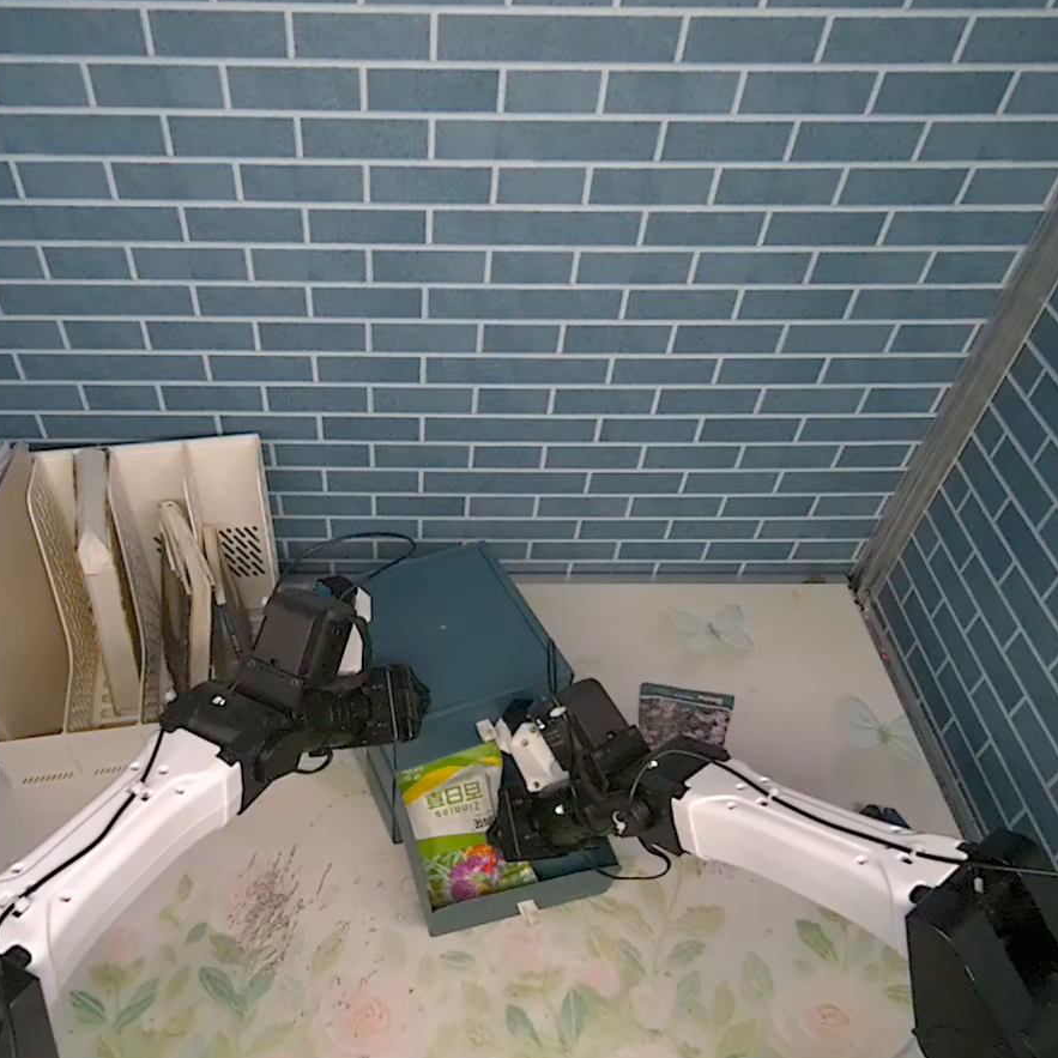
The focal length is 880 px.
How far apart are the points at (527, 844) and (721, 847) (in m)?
0.214
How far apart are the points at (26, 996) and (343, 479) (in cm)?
82.9
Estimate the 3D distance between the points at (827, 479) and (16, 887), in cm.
107.4
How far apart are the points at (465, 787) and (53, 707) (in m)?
0.472
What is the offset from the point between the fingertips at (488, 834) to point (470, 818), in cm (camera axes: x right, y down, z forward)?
-1.7, -1.4, 0.9
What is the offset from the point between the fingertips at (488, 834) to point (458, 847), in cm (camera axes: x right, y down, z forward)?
-3.0, 1.1, -0.9
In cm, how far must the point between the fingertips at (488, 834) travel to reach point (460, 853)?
3.4
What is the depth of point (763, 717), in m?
1.086
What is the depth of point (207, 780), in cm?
55.2
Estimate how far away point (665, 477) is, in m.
1.142
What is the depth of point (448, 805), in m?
0.896
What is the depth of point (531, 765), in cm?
82.2
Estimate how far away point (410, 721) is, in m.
0.744
